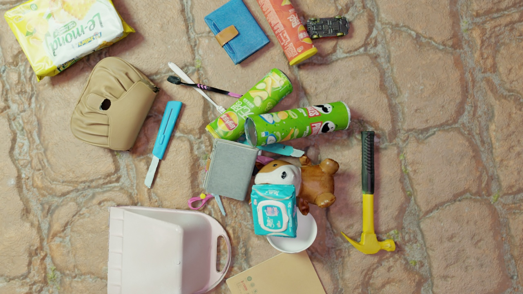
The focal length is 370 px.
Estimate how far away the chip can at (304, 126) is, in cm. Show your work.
Edges: (245, 133), (350, 112)
Physical size parallel to the image plane ≈ 24.3 cm
Apparent size = √((350 - 245)² + (133 - 112)²) = 107 px
Distance = focal length · physical size / apparent size = 370 · 24.3 / 107 = 84.0 cm
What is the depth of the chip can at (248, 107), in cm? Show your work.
Edges: (214, 138), (286, 75)
Physical size parallel to the image plane ≈ 22.1 cm
Apparent size = √((286 - 214)² + (138 - 75)²) = 96 px
Distance = focal length · physical size / apparent size = 370 · 22.1 / 96 = 85.2 cm
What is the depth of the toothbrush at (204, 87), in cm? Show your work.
Edges: (167, 78), (238, 98)
Physical size parallel to the image plane ≈ 17.2 cm
Apparent size = √((238 - 167)² + (98 - 78)²) = 74 px
Distance = focal length · physical size / apparent size = 370 · 17.2 / 74 = 86.0 cm
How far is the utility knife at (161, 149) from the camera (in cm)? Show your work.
Edges: (176, 100), (147, 187)
Physical size parallel to the image plane ≈ 21.6 cm
Apparent size = √((176 - 147)² + (187 - 100)²) = 92 px
Distance = focal length · physical size / apparent size = 370 · 21.6 / 92 = 86.9 cm
